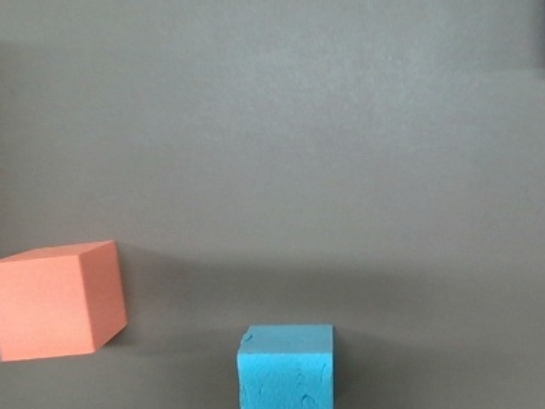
depth of the blue block	12 inches
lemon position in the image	not found
